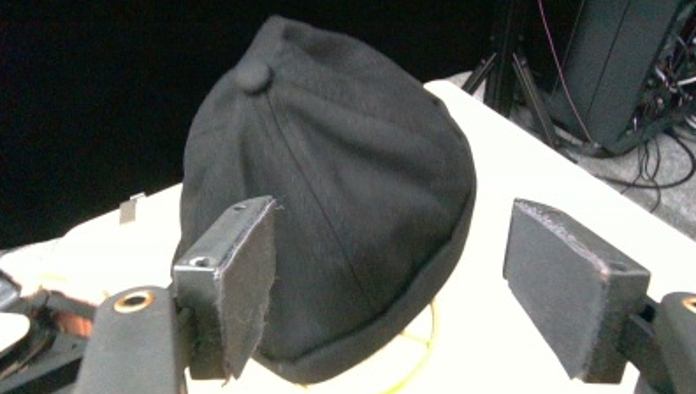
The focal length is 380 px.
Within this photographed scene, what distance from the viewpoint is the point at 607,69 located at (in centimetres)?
119.9

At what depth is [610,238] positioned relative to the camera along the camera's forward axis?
0.382m

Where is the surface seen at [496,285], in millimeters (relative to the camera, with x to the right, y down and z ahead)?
(141, 84, 361)

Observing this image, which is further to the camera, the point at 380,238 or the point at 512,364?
the point at 512,364

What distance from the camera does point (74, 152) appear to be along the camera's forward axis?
103.3 centimetres

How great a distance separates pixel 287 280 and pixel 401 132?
83 mm

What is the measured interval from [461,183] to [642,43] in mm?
1280

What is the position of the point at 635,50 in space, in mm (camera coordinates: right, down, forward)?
(852, -435, 1108)

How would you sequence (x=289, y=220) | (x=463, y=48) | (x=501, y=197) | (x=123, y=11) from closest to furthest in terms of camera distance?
1. (x=289, y=220)
2. (x=501, y=197)
3. (x=123, y=11)
4. (x=463, y=48)

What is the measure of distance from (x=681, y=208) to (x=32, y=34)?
1830 mm

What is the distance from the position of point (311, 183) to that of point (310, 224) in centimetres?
1.7

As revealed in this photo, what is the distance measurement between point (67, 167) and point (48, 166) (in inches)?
1.65

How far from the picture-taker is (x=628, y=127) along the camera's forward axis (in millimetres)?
1271

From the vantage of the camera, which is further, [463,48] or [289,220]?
[463,48]

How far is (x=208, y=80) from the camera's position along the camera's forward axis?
1063 millimetres

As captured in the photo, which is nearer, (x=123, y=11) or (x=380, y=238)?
(x=380, y=238)

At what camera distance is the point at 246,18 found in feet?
3.294

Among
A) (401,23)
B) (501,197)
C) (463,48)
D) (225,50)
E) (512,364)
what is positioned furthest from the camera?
(463,48)

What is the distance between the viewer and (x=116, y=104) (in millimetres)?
1000

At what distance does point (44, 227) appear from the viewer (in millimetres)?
1144

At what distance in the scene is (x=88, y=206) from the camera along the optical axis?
1155 millimetres

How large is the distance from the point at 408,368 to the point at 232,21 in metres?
0.971

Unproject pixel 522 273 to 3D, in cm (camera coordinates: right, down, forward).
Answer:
(4.2, 1.8, 9.1)
